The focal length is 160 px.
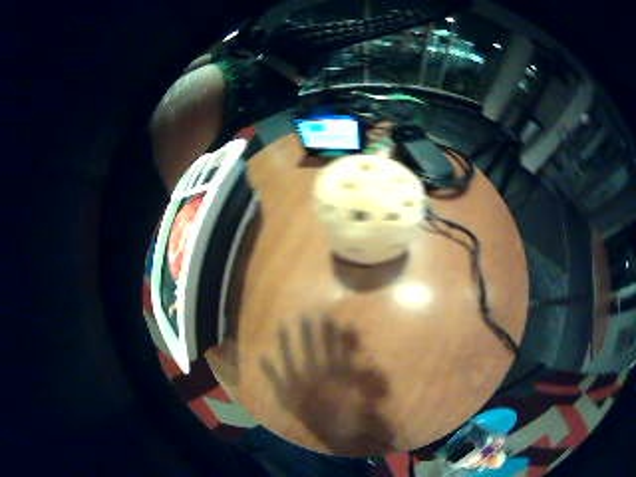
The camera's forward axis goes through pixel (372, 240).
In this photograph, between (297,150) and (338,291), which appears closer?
(338,291)

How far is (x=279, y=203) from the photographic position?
282mm

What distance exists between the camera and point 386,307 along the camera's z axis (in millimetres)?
212

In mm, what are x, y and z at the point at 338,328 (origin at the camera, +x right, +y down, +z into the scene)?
(-47, 123, 202)

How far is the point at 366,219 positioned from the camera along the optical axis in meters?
0.123

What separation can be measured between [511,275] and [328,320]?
316mm

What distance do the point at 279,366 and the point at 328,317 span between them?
0.130 metres

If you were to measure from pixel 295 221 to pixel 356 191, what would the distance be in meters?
0.190

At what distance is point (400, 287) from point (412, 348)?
91mm

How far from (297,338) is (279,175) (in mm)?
331

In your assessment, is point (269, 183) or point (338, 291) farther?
point (269, 183)

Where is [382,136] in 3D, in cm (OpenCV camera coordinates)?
(2.3, -25.3, 34.2)

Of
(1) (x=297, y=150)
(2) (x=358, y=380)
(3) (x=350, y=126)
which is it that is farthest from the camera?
(1) (x=297, y=150)

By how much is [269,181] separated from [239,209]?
113 mm

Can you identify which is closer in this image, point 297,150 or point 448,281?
point 448,281

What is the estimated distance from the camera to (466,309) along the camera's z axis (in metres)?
0.203

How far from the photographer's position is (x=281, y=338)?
7.64 inches

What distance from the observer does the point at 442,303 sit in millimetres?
210

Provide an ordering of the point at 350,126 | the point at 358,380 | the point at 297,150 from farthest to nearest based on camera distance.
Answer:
the point at 297,150 → the point at 350,126 → the point at 358,380

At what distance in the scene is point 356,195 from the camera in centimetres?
12.2

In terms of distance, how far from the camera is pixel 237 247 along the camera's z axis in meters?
0.250

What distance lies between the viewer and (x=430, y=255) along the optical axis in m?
0.239

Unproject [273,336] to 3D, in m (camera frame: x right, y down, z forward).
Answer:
(-0.157, 0.152, 0.194)
